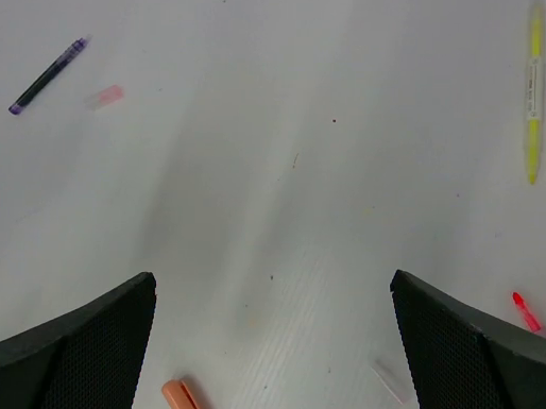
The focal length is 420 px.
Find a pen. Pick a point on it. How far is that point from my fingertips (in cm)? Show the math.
Where the fingertips would meet: pixel (272, 283), depth ≈ 14.9 cm
Pen: pixel (65, 58), depth ≈ 44.7 cm
Ahead = object depth - fingertip depth = 44.7 - 14.9 = 29.8 cm
Right of the fingertips ≈ -22.8 cm
Down from the fingertips ≈ -20.1 cm
Straight-line distance = √(ahead² + right² + down²) = √(29.8² + (-22.8)² + (-20.1)²) = 42.6 cm
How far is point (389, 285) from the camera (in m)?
0.303
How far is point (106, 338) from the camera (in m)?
0.108
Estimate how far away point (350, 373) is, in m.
0.299
